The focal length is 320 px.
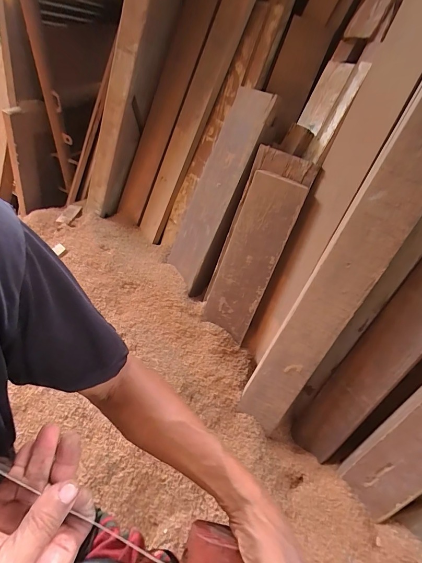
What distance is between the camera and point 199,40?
70.3cm

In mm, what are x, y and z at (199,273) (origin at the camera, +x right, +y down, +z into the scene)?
(-32, -22, 849)

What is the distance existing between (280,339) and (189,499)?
15.13 inches

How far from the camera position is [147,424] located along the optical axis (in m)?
0.374

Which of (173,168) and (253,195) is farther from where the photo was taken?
(173,168)

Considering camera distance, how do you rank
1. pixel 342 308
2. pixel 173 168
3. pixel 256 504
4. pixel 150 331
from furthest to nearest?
1. pixel 173 168
2. pixel 150 331
3. pixel 342 308
4. pixel 256 504

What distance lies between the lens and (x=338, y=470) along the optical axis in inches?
31.06

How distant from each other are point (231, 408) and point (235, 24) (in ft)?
2.771

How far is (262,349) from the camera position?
0.828m

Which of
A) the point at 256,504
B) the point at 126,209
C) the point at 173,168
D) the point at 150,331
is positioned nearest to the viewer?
the point at 256,504

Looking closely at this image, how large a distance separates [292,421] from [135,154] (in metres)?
0.917

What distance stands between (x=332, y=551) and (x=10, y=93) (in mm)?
1508

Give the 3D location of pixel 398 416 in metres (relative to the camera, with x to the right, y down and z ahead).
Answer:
(0.410, 0.295, 0.688)

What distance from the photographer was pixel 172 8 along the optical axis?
713mm

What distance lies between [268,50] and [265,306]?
2.002 ft

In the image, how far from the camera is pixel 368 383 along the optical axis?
2.371 ft

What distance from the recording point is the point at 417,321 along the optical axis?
648mm

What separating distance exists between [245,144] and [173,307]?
44.3 cm

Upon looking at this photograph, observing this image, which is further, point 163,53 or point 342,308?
point 163,53

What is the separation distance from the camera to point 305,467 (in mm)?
804

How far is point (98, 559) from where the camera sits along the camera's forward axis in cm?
38.0

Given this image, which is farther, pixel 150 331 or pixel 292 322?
pixel 150 331

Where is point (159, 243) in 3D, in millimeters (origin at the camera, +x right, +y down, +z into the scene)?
(-169, -125, 1024)
